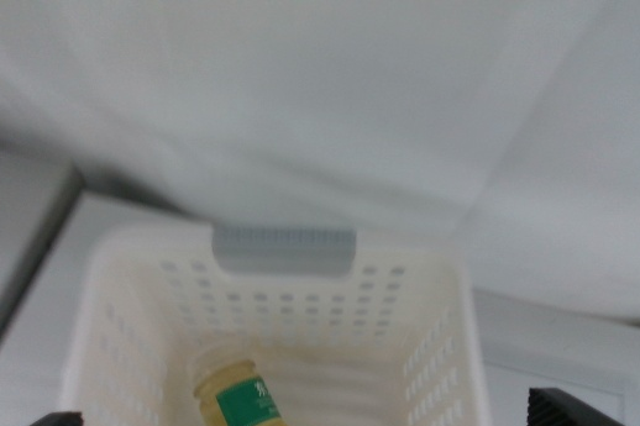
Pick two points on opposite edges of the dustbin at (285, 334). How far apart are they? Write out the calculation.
Real span ≈ 19.5 cm
Edge pixels: (74, 334), (476, 334)
Span in the image = 476 - 74 = 402 px
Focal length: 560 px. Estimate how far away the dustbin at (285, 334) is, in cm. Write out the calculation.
Depth = focal length × real span / span in the image = 560 × 19.5 / 402 = 27.2 cm
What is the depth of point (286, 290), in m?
0.322
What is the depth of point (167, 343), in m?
0.366
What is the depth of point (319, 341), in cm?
38.1
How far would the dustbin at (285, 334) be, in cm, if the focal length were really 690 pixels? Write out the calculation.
Depth = focal length × real span / span in the image = 690 × 19.5 / 402 = 33.5 cm
